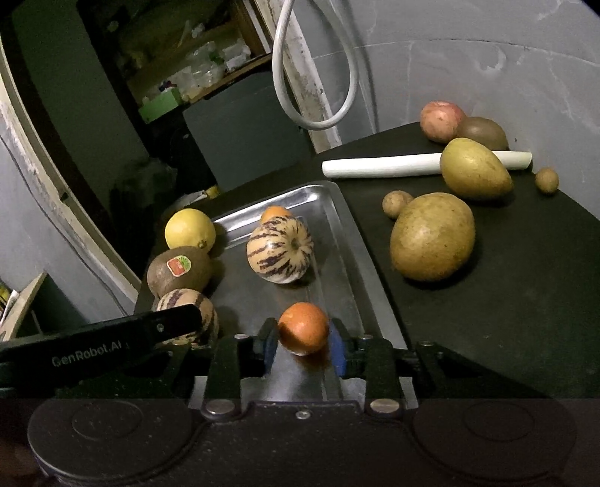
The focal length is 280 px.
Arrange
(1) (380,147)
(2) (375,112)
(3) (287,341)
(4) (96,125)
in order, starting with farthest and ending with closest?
(4) (96,125)
(2) (375,112)
(1) (380,147)
(3) (287,341)

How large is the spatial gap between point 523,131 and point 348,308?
10.83 inches

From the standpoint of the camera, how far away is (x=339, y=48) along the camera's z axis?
500 mm

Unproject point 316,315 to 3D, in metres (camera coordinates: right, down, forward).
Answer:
(0.008, 0.034, 0.161)

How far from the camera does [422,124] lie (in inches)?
12.64

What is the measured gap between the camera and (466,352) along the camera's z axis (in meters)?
0.139

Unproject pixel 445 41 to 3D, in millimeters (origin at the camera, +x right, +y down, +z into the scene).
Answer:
(185, -280, 244)

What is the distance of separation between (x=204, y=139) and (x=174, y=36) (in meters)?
1.128

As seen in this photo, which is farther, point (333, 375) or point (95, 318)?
point (95, 318)

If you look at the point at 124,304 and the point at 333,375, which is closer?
the point at 333,375

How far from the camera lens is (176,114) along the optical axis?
1.524 meters

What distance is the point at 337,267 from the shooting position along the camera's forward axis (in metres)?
0.226

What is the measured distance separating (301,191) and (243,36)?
1.704 m

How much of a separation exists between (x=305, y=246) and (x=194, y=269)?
104mm

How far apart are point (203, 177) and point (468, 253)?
1.562m

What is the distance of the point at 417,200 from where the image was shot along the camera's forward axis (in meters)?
0.172

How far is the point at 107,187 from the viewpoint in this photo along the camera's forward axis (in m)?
1.421

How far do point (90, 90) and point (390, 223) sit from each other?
2015 mm

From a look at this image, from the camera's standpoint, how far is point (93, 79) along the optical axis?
114.4 centimetres

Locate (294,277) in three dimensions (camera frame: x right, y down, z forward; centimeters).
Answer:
(-0.7, 1.5, 21.3)

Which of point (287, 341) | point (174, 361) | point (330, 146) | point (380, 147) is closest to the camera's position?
point (174, 361)

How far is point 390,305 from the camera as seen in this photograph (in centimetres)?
18.4

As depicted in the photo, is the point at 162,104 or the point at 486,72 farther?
the point at 162,104
